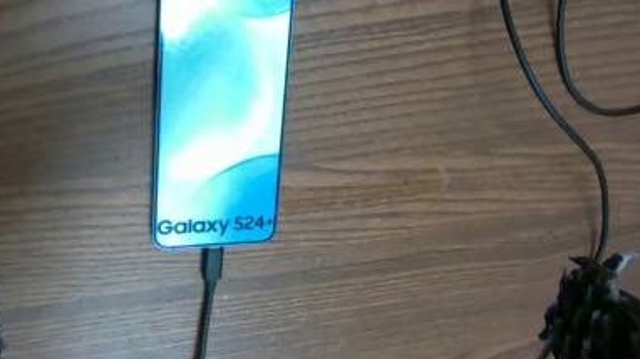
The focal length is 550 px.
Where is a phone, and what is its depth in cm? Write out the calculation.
Location: (223, 12)
Edges: (157, 108), (284, 115)
Size in the image = √((284 - 157)² + (115 - 108)²) = 127 px
Real size ≈ 7.4 cm
Depth = focal length × real size / size in the image = 550 × 7.4 / 127 = 32.0 cm
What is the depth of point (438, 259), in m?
0.395
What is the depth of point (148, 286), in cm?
32.8
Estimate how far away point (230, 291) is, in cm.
34.7
